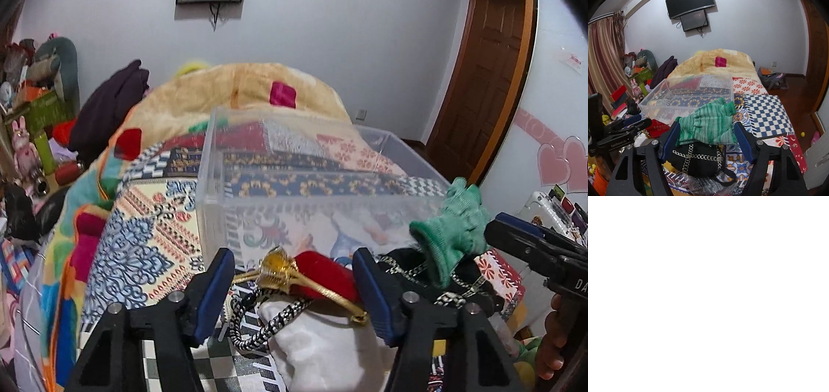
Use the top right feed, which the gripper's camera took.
From this vantage point, how far off is the green knitted glove seen at (707, 124)? Round it.
14 cm
I'd like to know which is nearer the camera: the patterned quilt seen at (762, 110) or the yellow blanket seen at (717, 62).
the patterned quilt
So is the bag seen at (772, 76) further from the camera than 250 cm, would you say?
no
Out of the spot at (726, 173) and the spot at (779, 51), which one is the farther away?
the spot at (779, 51)
Check whether the distance from the camera to the spot at (678, 39) is below 79 cm.
no
The spot at (690, 50) and the spot at (715, 161): which of them is farther from the lens?
the spot at (690, 50)
